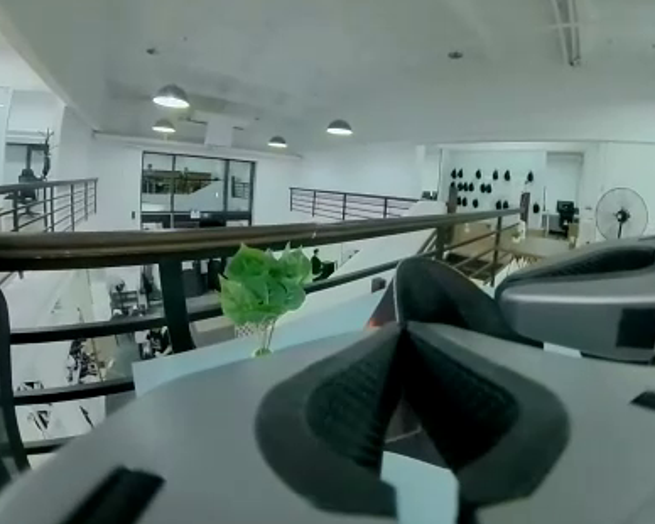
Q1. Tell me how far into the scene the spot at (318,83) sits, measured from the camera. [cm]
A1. Roughly 406.2 centimetres from the viewpoint.

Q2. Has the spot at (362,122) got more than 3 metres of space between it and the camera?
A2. yes

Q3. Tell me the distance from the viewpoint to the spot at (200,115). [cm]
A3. The camera is 494.1 centimetres from the spot at (200,115).

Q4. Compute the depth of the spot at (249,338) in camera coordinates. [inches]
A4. Looks like 26.1 inches.

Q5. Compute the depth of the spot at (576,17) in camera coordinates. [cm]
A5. Maybe 99.9 centimetres.

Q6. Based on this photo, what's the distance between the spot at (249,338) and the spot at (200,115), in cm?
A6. Straight line: 599.7 centimetres.

